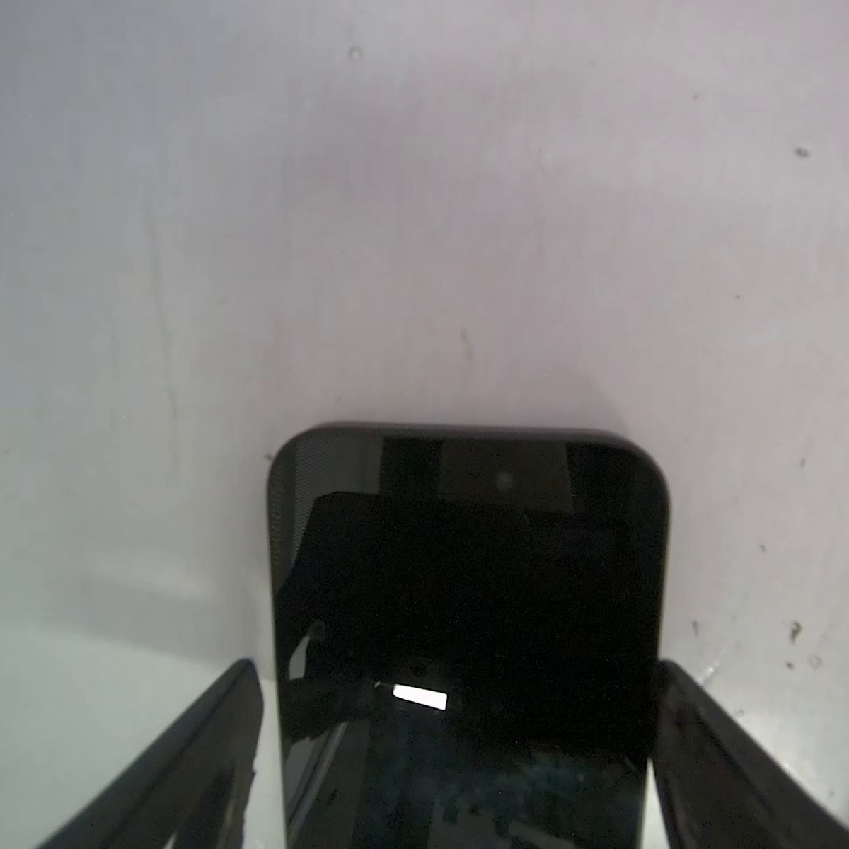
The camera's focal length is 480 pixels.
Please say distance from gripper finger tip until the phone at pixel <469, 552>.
0.028 m.
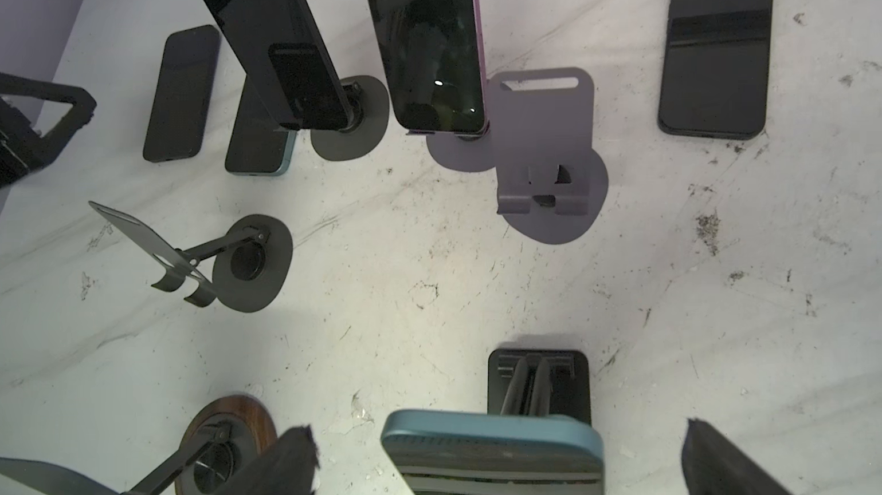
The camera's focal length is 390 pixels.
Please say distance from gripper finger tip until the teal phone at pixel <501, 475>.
0.042 m.
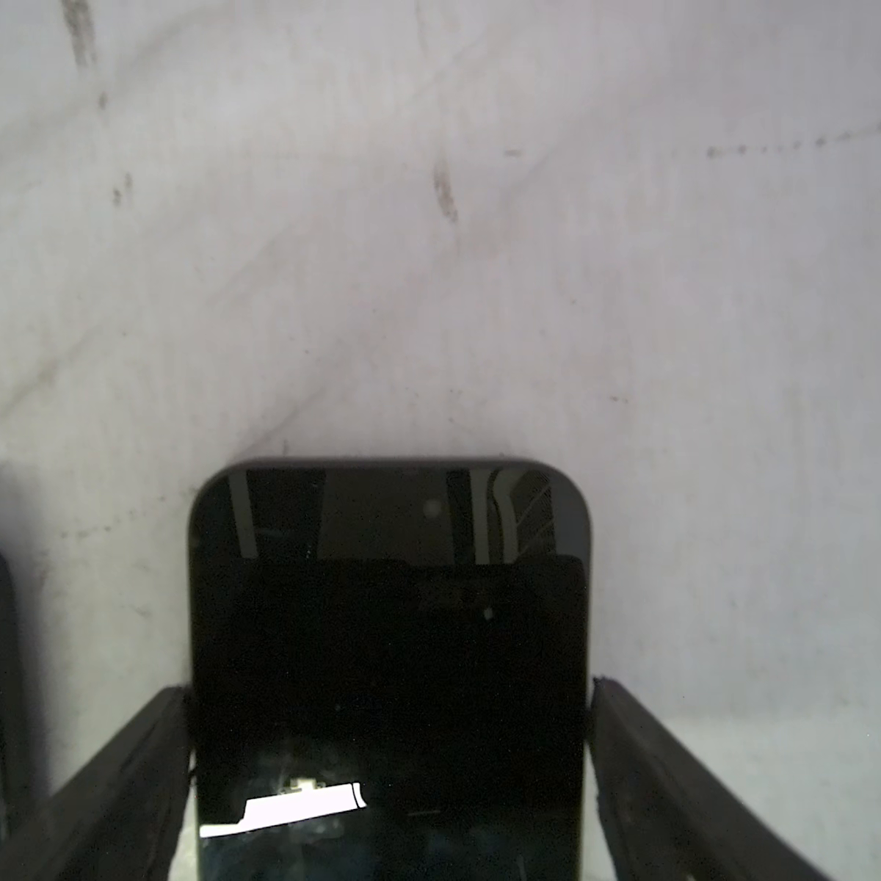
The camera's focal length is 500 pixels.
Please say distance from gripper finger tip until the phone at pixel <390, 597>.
0.023 m.
